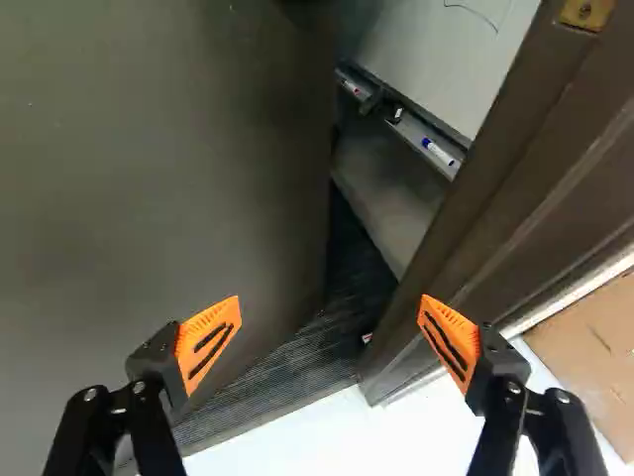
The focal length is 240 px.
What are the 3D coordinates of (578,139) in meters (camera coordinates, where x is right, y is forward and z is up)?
(0.162, 0.146, 0.070)

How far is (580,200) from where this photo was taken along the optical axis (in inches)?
6.17

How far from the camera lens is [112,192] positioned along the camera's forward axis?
0.278 meters

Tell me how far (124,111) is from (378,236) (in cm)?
107.4

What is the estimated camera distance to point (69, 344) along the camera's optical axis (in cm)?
35.9

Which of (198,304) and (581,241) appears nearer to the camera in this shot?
(581,241)

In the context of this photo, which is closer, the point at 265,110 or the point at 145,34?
the point at 145,34

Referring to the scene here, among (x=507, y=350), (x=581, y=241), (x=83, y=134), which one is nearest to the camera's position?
(x=507, y=350)

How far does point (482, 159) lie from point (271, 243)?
42.4 cm

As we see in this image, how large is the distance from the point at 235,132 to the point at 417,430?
1042 mm

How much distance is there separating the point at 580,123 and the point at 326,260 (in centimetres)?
65.7

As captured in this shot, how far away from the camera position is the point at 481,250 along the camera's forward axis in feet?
0.771

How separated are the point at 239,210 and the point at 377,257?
3.152 ft

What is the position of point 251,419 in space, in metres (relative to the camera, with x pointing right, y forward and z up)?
(-0.258, 0.818, -0.597)

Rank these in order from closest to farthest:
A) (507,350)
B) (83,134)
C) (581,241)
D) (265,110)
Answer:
(507,350), (581,241), (83,134), (265,110)

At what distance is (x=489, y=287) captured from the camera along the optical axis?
244mm

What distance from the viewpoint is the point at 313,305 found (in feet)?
3.130

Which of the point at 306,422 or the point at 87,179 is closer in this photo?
the point at 87,179

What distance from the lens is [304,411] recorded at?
0.842 meters

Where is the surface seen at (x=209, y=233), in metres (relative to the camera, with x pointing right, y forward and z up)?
(-0.200, 0.407, 0.026)

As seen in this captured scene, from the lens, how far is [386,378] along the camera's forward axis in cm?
61.4

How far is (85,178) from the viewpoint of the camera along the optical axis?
25.4 centimetres
